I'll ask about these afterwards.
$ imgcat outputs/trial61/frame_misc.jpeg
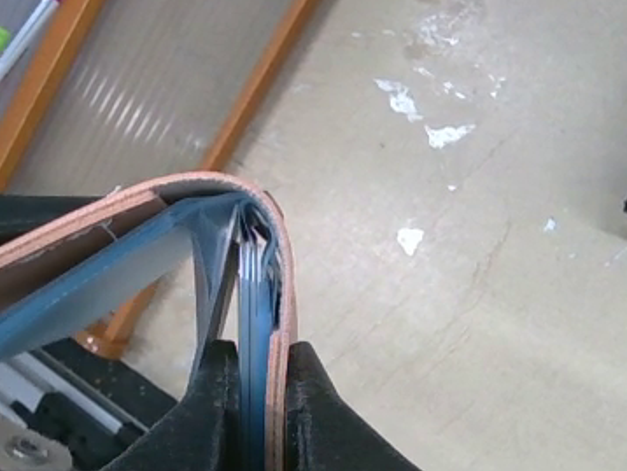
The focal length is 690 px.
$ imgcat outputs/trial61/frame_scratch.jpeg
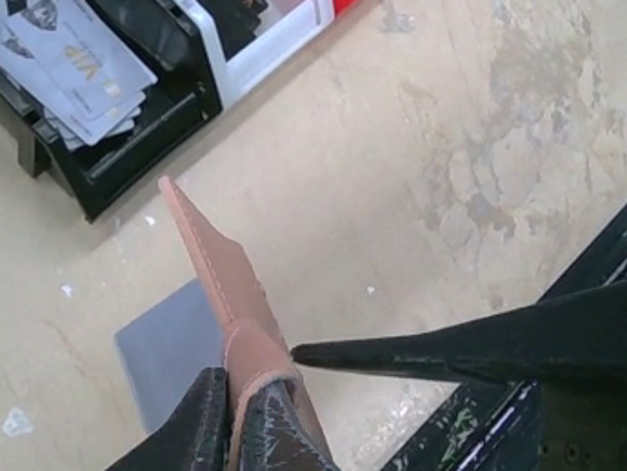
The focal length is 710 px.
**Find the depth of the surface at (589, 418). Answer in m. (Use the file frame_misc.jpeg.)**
approximately 0.406 metres

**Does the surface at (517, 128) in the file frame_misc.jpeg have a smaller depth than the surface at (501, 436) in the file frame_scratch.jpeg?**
yes

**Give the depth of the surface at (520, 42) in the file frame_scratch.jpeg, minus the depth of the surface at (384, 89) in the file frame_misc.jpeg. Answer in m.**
0.169 metres

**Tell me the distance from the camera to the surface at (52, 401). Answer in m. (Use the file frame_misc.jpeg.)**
approximately 0.513 metres

